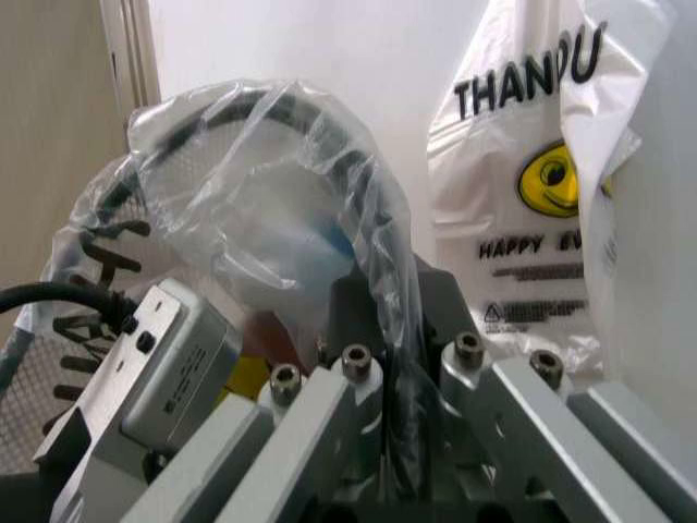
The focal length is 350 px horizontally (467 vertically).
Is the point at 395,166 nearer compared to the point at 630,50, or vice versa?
the point at 630,50

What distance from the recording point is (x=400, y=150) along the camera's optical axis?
491 millimetres

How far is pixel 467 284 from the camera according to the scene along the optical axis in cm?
45.7

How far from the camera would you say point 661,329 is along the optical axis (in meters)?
0.354

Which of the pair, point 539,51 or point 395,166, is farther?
point 395,166

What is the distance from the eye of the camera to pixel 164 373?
0.127 metres

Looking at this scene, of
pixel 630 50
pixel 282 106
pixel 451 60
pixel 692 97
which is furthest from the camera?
pixel 451 60

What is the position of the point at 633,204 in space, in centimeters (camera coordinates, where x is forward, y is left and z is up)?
(35.0, -29.0, 4.6)

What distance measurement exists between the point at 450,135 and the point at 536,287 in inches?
6.68

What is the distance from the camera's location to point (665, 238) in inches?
13.39

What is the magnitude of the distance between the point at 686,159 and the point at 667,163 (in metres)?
0.013

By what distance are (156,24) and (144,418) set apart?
875mm

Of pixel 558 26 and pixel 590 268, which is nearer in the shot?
pixel 590 268

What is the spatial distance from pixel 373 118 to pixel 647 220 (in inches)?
13.00

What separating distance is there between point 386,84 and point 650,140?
0.297 m

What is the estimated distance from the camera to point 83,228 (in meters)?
0.178

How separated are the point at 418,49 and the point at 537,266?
249 millimetres

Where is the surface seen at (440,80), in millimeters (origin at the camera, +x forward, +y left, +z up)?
(440, -120, 174)

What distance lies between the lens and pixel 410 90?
467mm

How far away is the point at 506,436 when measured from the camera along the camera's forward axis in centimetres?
7.7

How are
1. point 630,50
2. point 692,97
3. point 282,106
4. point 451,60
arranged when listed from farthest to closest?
1. point 451,60
2. point 692,97
3. point 630,50
4. point 282,106

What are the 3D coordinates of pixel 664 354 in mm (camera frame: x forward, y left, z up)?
(355, -326, -68)

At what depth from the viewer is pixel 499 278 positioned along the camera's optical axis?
1.431 feet
